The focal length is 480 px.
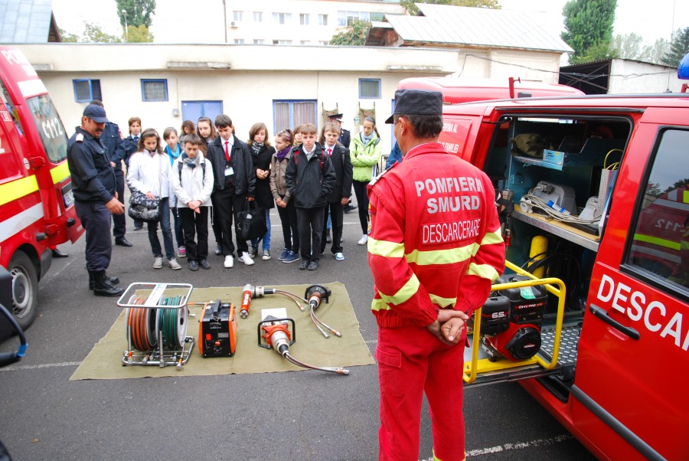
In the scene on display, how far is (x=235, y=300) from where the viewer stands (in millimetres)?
5637

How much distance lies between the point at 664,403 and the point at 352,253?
17.9ft

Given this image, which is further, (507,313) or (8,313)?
(507,313)

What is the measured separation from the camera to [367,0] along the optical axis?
182 feet

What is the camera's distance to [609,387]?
2428mm

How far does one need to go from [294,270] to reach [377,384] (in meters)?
2.96

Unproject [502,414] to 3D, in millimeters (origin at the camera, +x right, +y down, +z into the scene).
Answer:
(1170, 1363, 3564)

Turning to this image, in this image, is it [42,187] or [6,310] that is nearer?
[6,310]

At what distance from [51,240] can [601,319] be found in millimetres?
5536

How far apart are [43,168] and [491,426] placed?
5.19 meters

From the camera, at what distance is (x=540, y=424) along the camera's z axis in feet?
11.3

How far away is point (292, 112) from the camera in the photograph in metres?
18.5

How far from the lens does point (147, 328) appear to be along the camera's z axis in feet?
13.4

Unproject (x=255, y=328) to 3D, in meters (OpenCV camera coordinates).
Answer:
(-0.91, 1.00, 4.92)

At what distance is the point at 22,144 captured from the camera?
5074 mm

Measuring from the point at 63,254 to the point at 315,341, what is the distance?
4802 mm

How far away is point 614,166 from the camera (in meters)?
3.64

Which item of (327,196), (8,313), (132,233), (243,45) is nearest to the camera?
(8,313)

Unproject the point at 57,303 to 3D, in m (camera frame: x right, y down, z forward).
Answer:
(-3.34, 0.85, 5.62)

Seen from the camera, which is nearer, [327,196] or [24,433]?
[24,433]

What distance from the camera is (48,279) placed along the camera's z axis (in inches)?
251

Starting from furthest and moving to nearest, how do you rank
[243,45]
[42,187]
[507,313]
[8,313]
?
[243,45], [42,187], [507,313], [8,313]

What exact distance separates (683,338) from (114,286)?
5.73 metres
